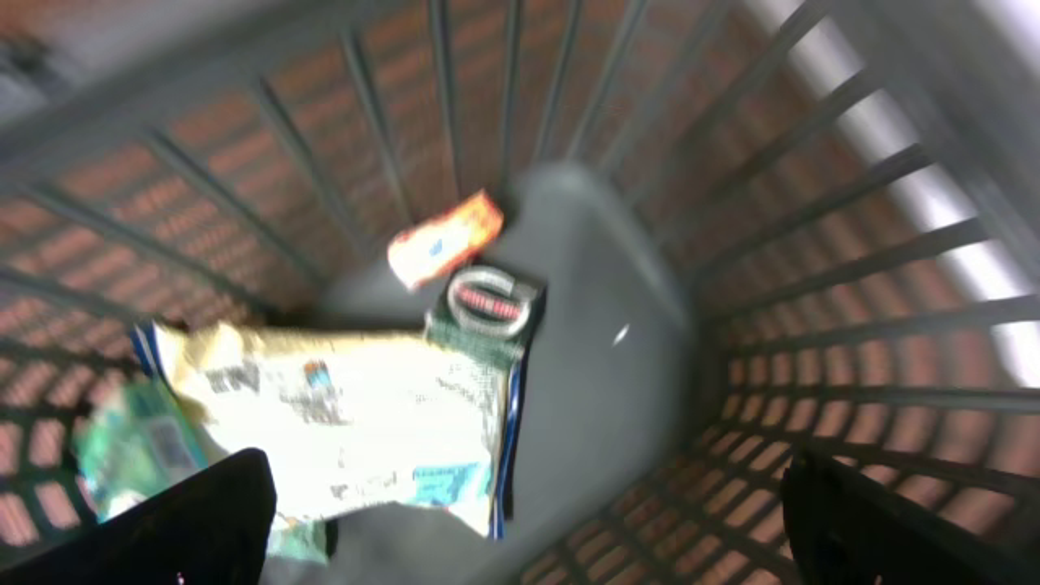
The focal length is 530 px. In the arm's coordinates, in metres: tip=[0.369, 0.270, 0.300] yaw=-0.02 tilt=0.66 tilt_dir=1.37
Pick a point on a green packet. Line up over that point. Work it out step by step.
Green packet: pixel (138, 452)
Spot straight below the gripper: (468, 422)
Gap right in the image ≈ -0.159 m
Gap up in the image ≈ -0.013 m
Image right, in the arm's axes = (cos(yaw), sin(yaw)) = (cos(-0.02), sin(-0.02)) = (1.000, -0.020)
Image up, in the arm's axes = (-sin(yaw), cos(yaw)) = (0.020, 1.000)
Move = gap right × image right + gap up × image up = -0.159 × (1.000, -0.020) + (-0.013) × (0.020, 1.000) = (-0.159, -0.010) m
Goal = tip + move = (0.369, 0.270) + (-0.159, -0.010) = (0.210, 0.260) m
Distance to move = √((-0.159)² + (-0.010)²) = 0.159 m
Lined up already (within 0.02 m)? 0.159 ≥ 0.02, so no
